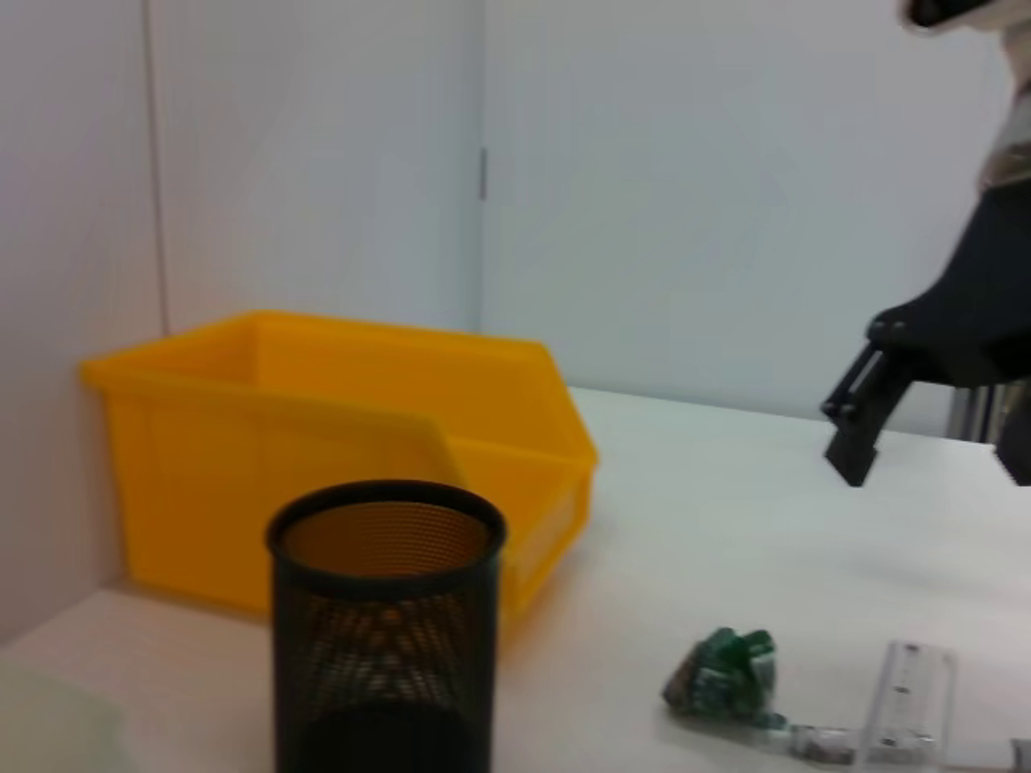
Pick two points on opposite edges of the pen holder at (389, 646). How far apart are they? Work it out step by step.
Real size ~ 7.4 cm
Edge pixels: (273, 626), (496, 626)
Size in the image = 496 - 273 = 223 px
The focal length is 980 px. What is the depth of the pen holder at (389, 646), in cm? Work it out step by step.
Depth = focal length * real size / size in the image = 980 * 7.4 / 223 = 32.5 cm
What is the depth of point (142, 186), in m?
0.490
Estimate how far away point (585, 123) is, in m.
0.823
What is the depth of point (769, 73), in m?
0.760
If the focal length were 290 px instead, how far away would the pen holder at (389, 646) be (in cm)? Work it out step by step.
Depth = focal length * real size / size in the image = 290 * 7.4 / 223 = 9.6 cm
